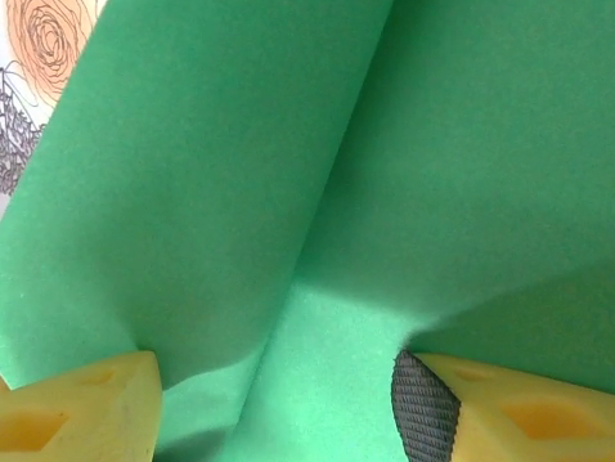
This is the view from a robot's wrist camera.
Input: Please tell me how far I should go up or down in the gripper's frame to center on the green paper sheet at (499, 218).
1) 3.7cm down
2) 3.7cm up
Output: 2
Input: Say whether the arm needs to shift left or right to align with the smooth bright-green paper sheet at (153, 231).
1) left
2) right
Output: 1
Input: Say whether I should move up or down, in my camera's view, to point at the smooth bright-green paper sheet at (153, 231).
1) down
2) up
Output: 2
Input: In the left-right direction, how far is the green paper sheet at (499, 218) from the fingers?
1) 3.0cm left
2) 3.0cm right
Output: 2
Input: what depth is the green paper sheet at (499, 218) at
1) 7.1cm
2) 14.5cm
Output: 1
